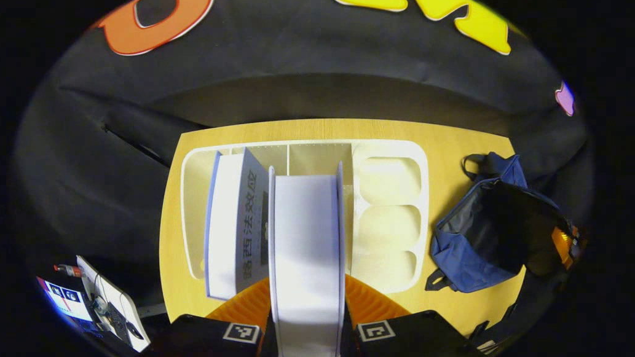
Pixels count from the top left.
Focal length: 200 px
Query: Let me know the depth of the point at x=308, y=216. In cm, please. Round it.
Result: Approx. 11 cm.
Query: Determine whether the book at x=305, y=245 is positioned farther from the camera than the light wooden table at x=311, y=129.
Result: No.
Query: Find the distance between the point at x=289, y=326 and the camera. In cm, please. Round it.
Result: Approx. 8 cm.
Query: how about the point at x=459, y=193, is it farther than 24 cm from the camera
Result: Yes.
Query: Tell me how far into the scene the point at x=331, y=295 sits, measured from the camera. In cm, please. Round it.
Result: Approx. 9 cm.
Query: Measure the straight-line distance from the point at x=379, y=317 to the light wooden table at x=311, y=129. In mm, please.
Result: Approx. 454 mm.
